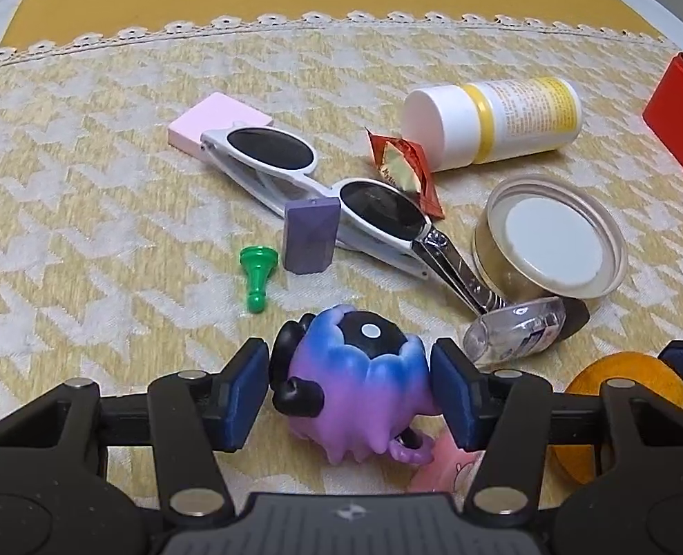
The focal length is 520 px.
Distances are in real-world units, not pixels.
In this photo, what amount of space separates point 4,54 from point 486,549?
1.321 feet

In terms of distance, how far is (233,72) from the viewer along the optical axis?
12.01 inches

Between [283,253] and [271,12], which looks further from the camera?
[271,12]

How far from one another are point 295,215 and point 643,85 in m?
0.38

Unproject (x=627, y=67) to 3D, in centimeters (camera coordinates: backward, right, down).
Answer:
(-40.4, 27.0, -19.1)

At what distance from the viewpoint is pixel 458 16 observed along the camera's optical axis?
39.6cm

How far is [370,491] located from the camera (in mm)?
176

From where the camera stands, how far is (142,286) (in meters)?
0.21

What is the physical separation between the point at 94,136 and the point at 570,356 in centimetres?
27.1

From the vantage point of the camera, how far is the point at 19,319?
19.1cm

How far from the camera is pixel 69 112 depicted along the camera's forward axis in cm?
26.6

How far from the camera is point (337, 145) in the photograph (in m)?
0.28

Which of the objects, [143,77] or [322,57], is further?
[322,57]

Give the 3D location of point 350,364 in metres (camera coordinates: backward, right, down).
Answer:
(-0.145, 0.002, 0.025)

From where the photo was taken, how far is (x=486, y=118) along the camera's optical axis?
0.25 m

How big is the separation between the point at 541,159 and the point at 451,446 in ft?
0.65

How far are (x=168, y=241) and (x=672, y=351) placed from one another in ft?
0.72

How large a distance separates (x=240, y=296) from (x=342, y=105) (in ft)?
0.48

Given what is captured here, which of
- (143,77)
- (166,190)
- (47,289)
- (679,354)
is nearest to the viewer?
(679,354)

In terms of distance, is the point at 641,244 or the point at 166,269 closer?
the point at 166,269

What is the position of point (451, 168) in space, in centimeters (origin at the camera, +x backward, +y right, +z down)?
(-26.6, 5.9, -5.7)

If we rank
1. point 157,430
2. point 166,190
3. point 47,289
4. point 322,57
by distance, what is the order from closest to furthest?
point 157,430 → point 47,289 → point 166,190 → point 322,57

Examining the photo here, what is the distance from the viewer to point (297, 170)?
0.23m
